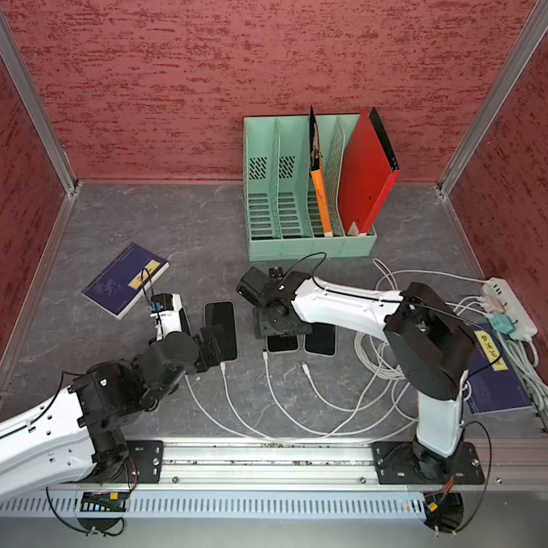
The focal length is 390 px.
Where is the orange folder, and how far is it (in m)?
(314, 144), 0.900 m
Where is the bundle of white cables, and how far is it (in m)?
(473, 310), 0.924 m
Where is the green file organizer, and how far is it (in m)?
(283, 215), 1.154 m
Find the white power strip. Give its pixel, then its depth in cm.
(524, 328), 90.0 cm
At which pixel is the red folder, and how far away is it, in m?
(364, 169), 0.997 m
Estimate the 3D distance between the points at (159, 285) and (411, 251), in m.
0.684
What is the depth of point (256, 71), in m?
0.971
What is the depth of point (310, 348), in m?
0.902
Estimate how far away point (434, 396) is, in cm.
51.7
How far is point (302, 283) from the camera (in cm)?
66.6
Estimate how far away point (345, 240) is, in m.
1.004
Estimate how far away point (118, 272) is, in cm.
102.1
